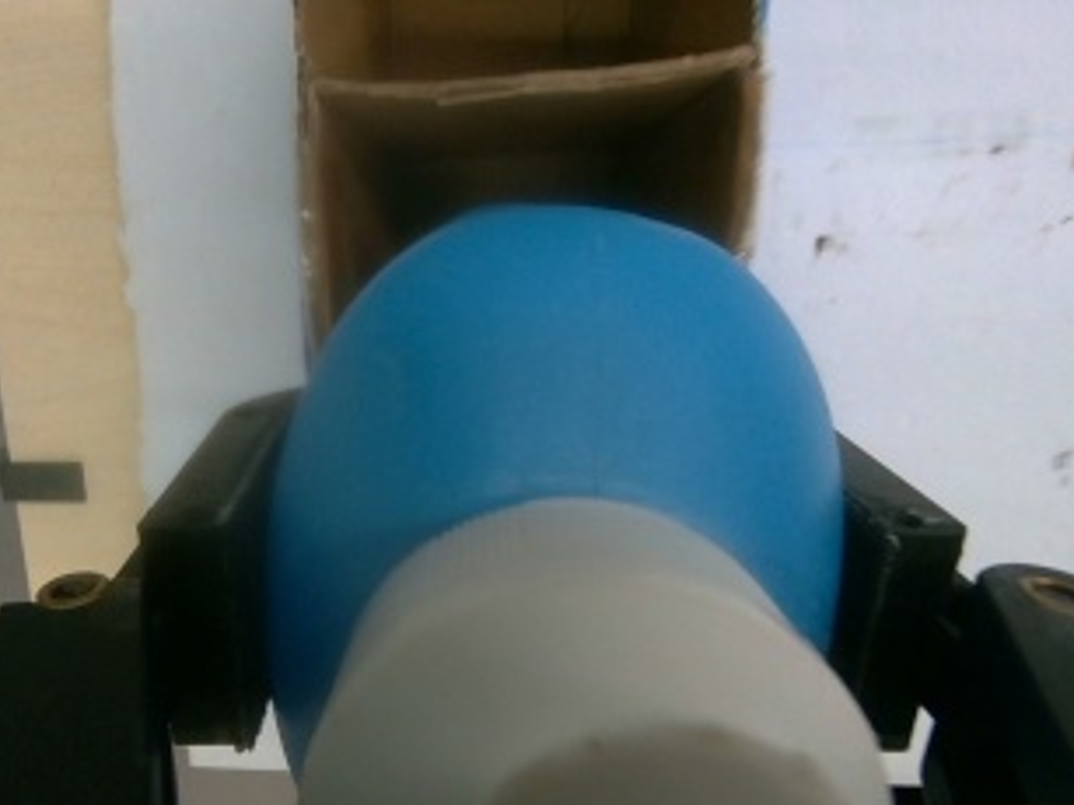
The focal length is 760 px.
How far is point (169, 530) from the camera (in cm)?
7.3
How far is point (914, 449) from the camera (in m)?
0.333
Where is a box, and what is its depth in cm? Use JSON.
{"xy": [481, 103], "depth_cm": 17.2}
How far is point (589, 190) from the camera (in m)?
0.319
